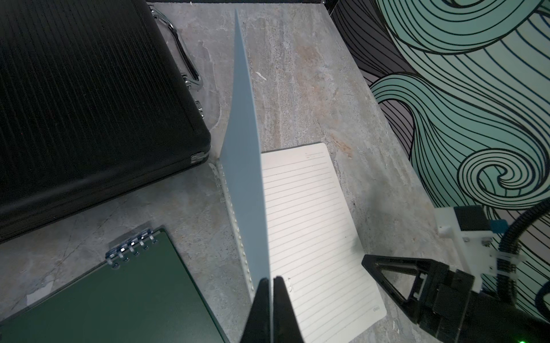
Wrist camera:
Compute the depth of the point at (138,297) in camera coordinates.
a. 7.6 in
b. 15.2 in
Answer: a. 7.6 in
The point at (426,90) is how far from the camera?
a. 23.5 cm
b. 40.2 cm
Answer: b. 40.2 cm
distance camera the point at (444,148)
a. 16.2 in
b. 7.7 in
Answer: a. 16.2 in
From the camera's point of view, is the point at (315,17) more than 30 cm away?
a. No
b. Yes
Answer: b. Yes
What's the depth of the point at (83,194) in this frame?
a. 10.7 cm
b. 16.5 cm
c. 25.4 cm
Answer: b. 16.5 cm
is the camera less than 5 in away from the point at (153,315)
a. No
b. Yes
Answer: a. No
